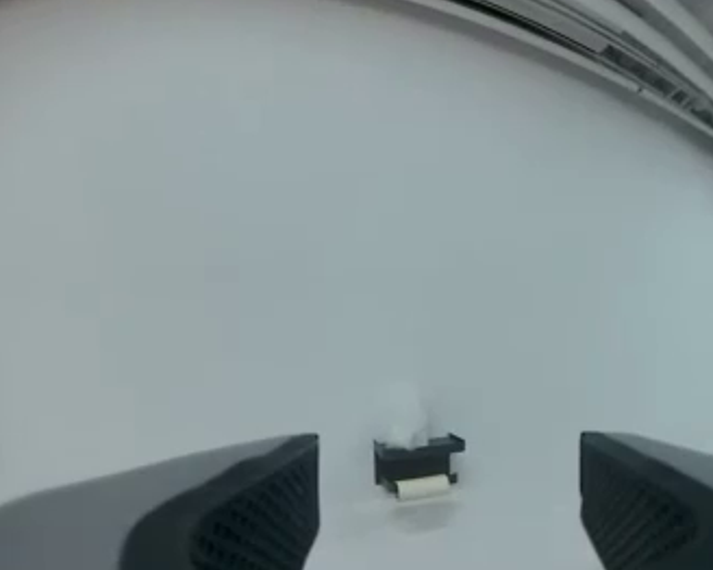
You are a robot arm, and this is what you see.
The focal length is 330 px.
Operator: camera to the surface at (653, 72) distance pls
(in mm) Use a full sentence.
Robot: Along the camera's viewing axis, the surface at (653, 72) is 998 mm out.
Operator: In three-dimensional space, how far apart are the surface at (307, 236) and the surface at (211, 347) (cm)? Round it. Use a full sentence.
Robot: Between the surface at (307, 236) and the surface at (211, 347), the distance is 30 cm.
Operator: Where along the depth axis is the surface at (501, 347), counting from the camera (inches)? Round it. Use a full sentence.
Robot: The distance between the lens and the surface at (501, 347) is 28 in.
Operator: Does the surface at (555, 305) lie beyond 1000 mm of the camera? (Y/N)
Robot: N
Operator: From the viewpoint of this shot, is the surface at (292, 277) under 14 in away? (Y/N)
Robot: N
